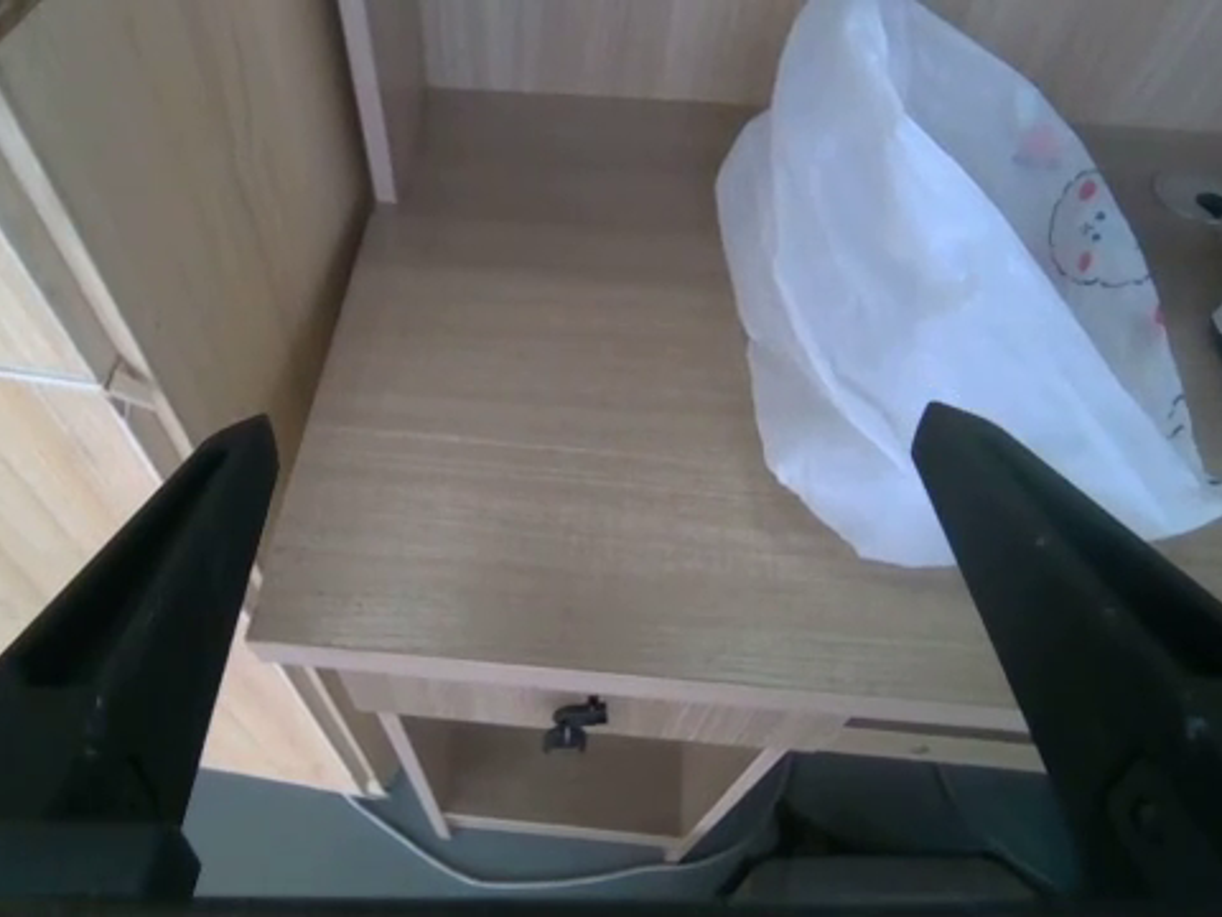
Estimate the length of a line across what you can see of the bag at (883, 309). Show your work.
Real size ≈ 22.2 cm
Opposite edges: (750, 359), (1124, 219)
Size in pixels = sqrt((1124 - 750)^2 + (359 - 219)^2) = 399 px
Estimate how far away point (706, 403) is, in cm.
48.1
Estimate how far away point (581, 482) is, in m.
0.451
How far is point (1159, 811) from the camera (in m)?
0.081
